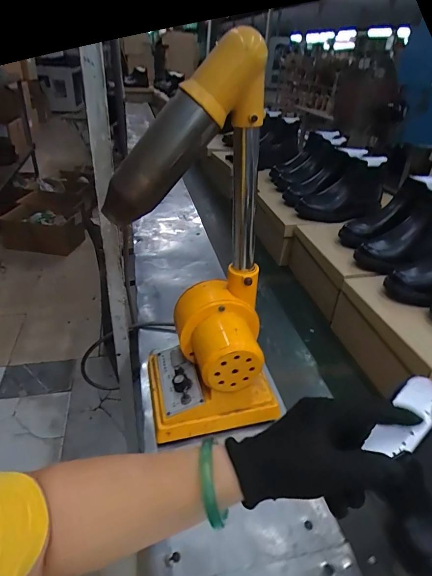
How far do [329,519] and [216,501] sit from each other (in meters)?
0.261

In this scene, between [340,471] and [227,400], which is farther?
[227,400]

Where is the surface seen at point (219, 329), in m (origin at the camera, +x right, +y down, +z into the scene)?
(0.004, 0.057, 0.497)

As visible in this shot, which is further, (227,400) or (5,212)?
(5,212)

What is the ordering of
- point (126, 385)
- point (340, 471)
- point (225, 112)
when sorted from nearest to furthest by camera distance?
point (340, 471)
point (225, 112)
point (126, 385)

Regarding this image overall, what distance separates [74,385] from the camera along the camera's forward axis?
5.201 ft

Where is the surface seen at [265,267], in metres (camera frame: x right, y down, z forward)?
(0.138, -0.058, 1.009)

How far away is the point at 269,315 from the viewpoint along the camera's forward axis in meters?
0.843

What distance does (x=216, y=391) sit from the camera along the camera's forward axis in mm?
519

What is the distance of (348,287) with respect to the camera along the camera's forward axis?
75.5 cm

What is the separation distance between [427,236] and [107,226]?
0.660 meters

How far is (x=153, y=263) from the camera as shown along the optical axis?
102.6cm

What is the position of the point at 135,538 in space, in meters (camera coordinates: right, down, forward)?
(-0.063, 0.197, 0.286)

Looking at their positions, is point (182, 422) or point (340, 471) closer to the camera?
point (340, 471)

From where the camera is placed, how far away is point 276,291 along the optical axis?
0.934 meters

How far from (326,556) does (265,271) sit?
2.220 ft

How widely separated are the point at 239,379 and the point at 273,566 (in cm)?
21.5

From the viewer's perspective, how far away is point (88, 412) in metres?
1.516

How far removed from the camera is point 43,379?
5.479ft

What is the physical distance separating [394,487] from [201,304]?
0.329m

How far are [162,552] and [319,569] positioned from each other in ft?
0.590

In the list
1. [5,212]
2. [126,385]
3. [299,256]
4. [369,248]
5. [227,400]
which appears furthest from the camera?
[5,212]

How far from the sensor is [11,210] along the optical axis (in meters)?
2.376
